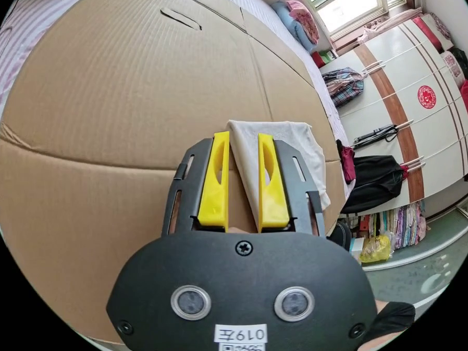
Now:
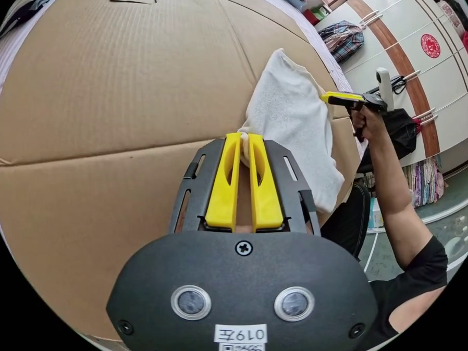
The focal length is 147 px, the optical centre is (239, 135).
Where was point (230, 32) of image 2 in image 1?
[256, 74]
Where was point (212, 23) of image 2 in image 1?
[243, 63]
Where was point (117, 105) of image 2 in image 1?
[168, 125]
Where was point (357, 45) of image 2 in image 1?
[357, 92]
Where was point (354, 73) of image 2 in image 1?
[349, 118]
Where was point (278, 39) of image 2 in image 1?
[290, 83]
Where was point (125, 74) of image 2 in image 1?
[176, 97]
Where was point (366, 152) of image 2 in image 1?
[352, 194]
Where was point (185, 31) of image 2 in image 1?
[223, 67]
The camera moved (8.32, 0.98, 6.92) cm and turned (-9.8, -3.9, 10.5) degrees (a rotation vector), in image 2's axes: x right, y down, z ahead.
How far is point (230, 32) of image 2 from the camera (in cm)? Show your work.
Match in image 1: (256, 74)
Lens distortion: too large to triangulate
Depth ≈ 44.6 cm
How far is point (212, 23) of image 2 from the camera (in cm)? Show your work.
Match in image 1: (243, 63)
Lens distortion: too large to triangulate
Depth ≈ 41.1 cm
